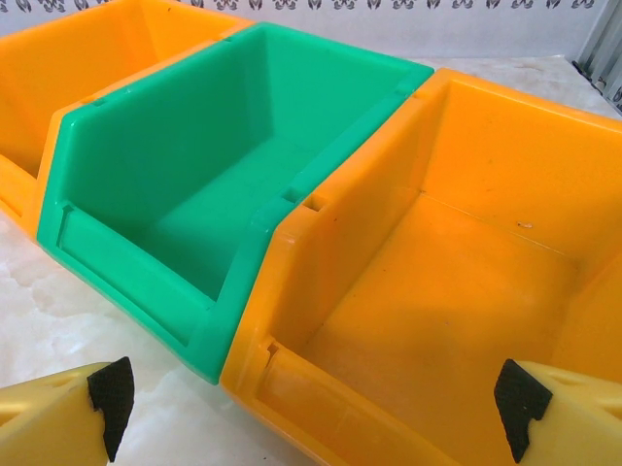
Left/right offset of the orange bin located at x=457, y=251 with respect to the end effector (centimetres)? right: 8.4 cm
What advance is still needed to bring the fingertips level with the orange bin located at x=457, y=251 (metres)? approximately 0.124 m
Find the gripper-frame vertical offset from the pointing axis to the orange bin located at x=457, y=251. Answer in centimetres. down: 3.0 cm
